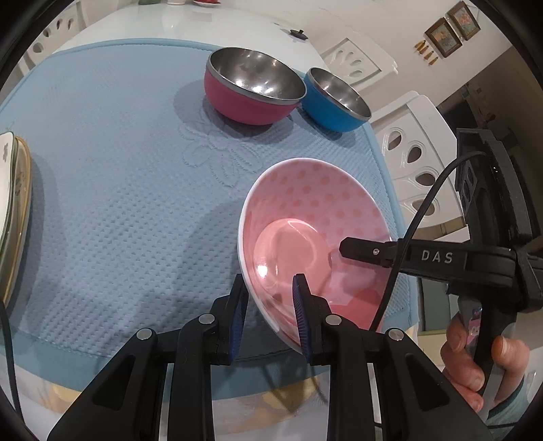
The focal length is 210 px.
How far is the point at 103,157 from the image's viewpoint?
0.136 meters

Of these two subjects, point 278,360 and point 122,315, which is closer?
point 122,315

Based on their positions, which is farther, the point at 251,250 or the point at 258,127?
the point at 258,127

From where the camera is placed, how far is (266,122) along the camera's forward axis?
0.659ft

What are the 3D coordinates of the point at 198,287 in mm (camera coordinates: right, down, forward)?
(-52, 45, 143)

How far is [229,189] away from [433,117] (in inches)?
17.86

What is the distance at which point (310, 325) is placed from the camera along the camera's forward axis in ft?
0.260

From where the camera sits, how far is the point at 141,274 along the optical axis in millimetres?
127

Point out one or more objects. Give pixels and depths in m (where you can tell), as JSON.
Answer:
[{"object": "white table", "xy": [169, 24]}, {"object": "pink polka-dot bowl", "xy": [315, 217], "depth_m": 0.187}, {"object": "blue textured mat", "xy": [112, 169], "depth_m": 0.138}, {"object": "red steel-lined bowl", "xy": [253, 90]}]

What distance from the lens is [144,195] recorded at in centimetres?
14.6

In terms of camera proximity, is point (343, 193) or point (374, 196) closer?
point (343, 193)

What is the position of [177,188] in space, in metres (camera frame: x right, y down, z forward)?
(-0.077, -0.032, 0.161)

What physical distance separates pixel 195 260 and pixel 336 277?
0.407 feet

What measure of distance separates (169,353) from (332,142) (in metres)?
0.306

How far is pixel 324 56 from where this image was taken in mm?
593

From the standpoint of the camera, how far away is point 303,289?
0.106 meters

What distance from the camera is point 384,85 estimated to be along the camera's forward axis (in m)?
0.436

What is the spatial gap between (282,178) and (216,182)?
67mm
